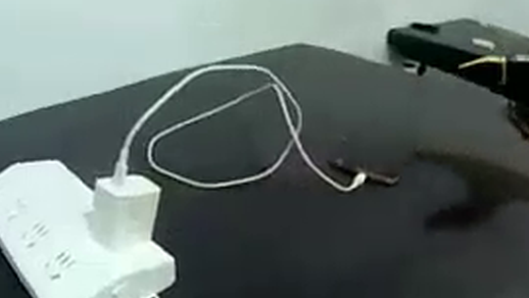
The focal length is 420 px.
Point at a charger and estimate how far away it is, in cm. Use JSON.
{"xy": [126, 212], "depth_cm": 28.1}
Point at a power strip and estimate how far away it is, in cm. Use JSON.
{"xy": [67, 246], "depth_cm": 28.2}
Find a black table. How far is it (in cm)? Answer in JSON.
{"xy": [396, 275], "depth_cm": 32.4}
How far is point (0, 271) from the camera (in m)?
0.294
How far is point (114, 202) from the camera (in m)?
0.273
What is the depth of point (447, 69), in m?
1.315
